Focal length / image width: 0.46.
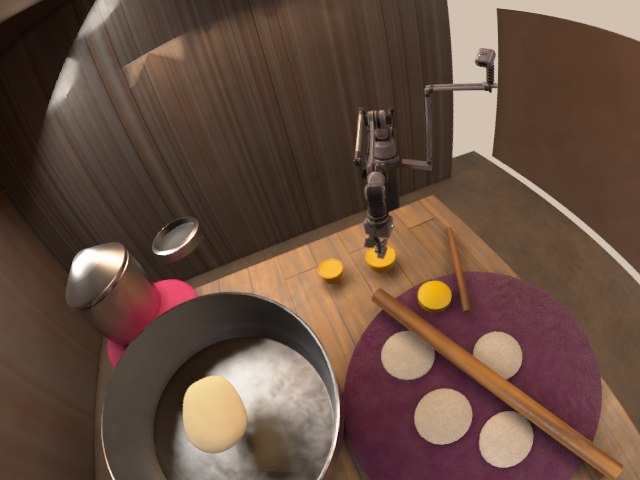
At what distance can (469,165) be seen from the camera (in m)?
2.752

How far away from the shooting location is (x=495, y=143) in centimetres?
266.8

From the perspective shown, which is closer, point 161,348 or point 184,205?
point 161,348

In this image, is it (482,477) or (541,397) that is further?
(541,397)

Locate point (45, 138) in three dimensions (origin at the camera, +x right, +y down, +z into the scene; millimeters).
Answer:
(-1804, -667, 1271)

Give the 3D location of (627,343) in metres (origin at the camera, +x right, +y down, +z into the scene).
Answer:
(1.998, 0.673, 1.089)

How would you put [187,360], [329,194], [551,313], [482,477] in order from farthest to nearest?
1. [329,194]
2. [187,360]
3. [551,313]
4. [482,477]

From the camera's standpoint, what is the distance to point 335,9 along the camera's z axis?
4.798ft

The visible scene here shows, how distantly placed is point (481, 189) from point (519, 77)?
1.139 metres

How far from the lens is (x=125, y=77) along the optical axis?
4.296ft

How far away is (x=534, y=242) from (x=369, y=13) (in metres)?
2.041

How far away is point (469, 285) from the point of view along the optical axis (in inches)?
36.93

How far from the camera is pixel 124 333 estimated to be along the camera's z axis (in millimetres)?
972

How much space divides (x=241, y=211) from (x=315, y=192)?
58.8 cm

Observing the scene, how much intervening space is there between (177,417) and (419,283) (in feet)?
3.191

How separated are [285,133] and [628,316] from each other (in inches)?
109.08

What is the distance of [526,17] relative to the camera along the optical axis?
1.514m

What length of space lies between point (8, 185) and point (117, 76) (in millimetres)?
1225

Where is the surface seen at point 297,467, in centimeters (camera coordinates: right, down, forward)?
(-6.1, 62.0, 64.2)

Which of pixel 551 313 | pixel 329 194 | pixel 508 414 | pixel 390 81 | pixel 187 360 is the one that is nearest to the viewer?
pixel 508 414

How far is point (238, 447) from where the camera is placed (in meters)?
0.704

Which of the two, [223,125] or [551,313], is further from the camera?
[223,125]

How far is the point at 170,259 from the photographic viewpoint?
54.40 inches
